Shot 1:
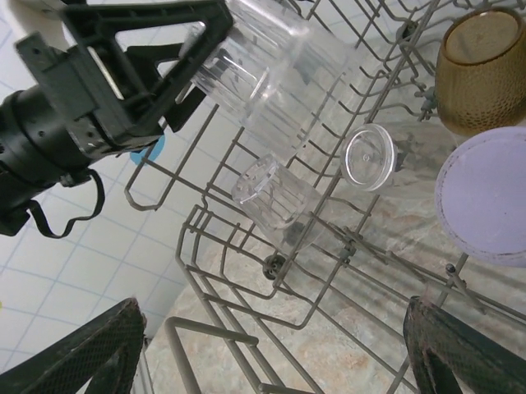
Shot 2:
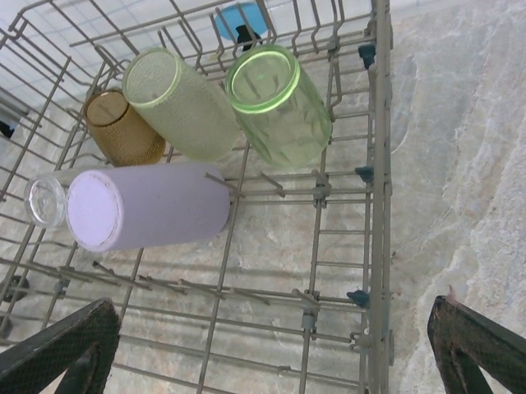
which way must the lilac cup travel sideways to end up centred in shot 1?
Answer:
left
